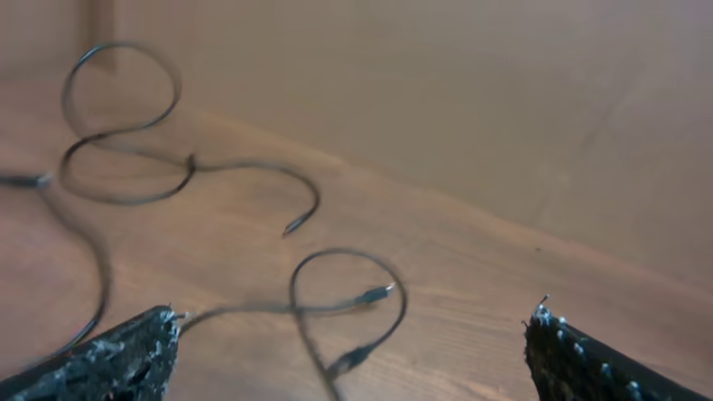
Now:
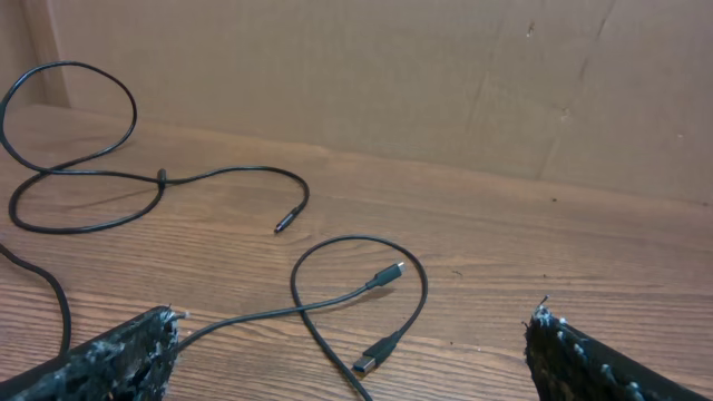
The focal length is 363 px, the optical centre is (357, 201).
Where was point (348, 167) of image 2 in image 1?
[358, 182]
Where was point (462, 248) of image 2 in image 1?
[444, 280]
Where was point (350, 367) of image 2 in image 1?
[327, 367]
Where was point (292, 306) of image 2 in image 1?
[288, 306]
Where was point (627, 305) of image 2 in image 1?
hidden
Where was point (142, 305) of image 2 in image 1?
[163, 280]
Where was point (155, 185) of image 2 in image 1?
[184, 168]
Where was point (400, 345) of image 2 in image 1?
[372, 357]
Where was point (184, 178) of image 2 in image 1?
[210, 166]
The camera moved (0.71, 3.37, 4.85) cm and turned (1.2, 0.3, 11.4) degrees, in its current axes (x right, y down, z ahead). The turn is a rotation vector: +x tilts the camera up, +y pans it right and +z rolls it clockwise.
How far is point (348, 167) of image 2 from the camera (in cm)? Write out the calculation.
In image 1: (358, 182)
Lens distortion: small
Without the rotation = (358, 182) rotated by (-1.2, -0.3, -11.4) degrees = (353, 190)
Parallax in y = 190 - 167 = 23 px
Pixels from centre = 190 - 201 = -11 px
Depth = (focal length × move down - pixels from centre × move ahead) / parallax = (363 × 3.37 - (-11) × 4.85) / 23 = (1223.31 - (-53.35)) / 23 = 1276.66 / 23 = 55.5 cm
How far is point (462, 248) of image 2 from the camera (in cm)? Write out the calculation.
In image 1: (444, 280)
Lens distortion: small
Without the rotation = (444, 280) rotated by (-1.2, -0.3, -11.4) degrees = (457, 269)
Parallax in y = 269 - 248 = 21 px
Pixels from centre = 269 - 201 = 68 px
Depth = (focal length × move down - pixels from centre × move ahead) / parallax = (363 × 3.37 - 68 × 4.85) / 21 = (1223.31 - 329.8) / 21 = 893.51 / 21 = 42.5 cm
